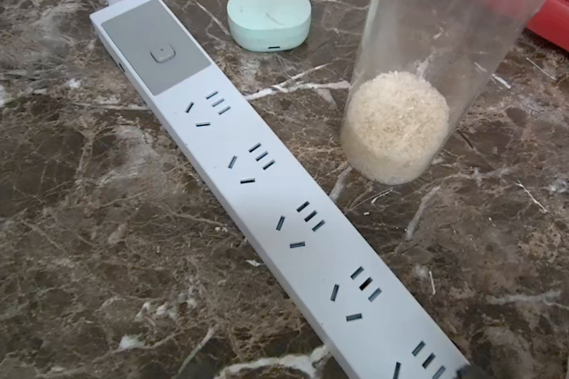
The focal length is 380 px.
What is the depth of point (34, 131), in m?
0.23
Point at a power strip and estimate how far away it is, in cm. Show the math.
Position in the image: (400, 358)
Endpoints: (269, 268), (342, 214)
Span in the image = √((342 - 269)² + (268 - 214)²) = 91 px
Real span ≈ 4.5 cm
Depth = focal length × real span / span in the image = 380 × 4.5 / 91 = 18.8 cm
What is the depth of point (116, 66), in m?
0.26
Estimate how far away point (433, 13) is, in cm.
13.4
